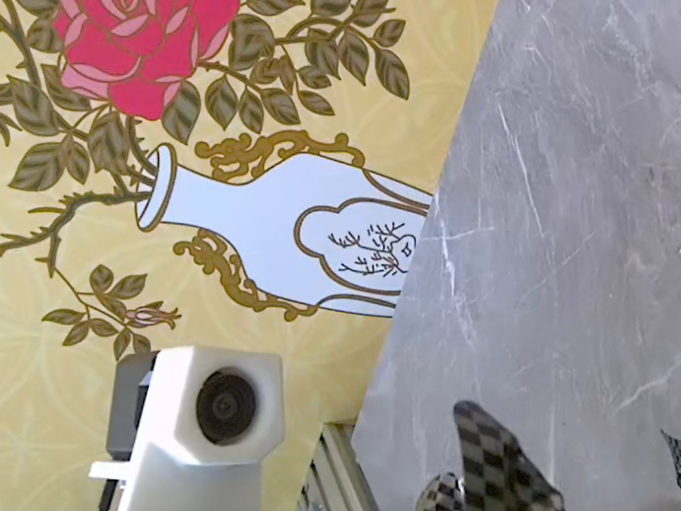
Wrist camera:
What's the distance to the surface at 628,23 from the camera position?
Answer:
362 millimetres.
Which one is deeper in the image, the surface at 512,180 or the surface at 422,252?
Answer:
The surface at 422,252.
What is the depth value of the surface at 573,32?
Answer:
411 millimetres.
Is the separation between the surface at 409,121 and the camera under 1000 millimetres?
Answer:
Yes.
